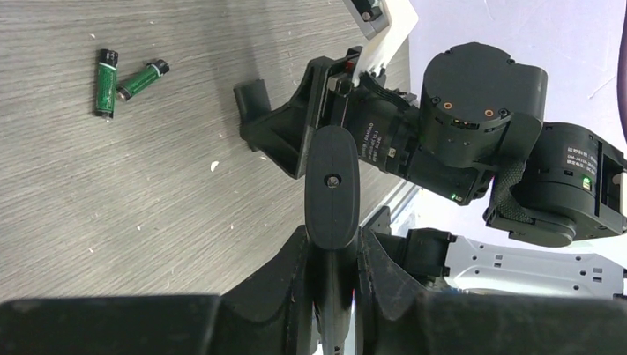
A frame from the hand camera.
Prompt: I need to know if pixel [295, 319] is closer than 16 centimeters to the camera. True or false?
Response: true

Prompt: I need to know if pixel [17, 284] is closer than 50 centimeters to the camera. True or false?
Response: true

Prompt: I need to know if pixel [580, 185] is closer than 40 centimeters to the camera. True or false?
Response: true

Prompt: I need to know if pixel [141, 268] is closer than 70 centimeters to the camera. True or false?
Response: true

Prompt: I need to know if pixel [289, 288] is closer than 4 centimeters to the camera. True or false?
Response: false

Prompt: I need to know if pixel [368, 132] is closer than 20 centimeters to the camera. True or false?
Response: false

